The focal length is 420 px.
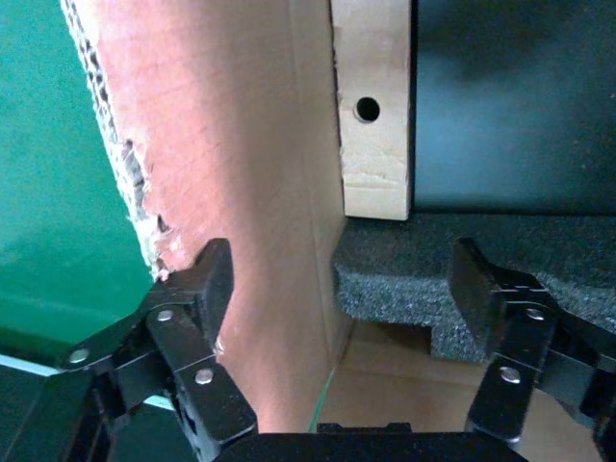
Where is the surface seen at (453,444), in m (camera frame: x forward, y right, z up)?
(0.071, 0.025, -0.037)

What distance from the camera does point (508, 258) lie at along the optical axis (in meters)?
0.282

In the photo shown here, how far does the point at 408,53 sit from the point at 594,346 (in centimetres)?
22.2

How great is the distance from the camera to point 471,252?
15.1cm

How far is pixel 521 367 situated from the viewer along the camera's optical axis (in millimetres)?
92

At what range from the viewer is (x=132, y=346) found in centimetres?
10.8

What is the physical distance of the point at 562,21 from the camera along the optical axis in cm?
25.8

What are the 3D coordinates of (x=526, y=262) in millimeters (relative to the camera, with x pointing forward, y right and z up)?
(277, 146, -21)

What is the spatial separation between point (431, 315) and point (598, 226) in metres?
0.135

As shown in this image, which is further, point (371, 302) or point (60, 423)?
point (371, 302)

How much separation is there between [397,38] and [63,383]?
0.261 meters

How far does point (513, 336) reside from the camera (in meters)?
0.104

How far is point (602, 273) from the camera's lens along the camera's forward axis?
25.9 cm

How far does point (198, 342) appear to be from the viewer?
4.04 inches

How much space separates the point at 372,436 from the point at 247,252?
4.77 inches

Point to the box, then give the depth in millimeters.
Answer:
(371, 106), 300 millimeters
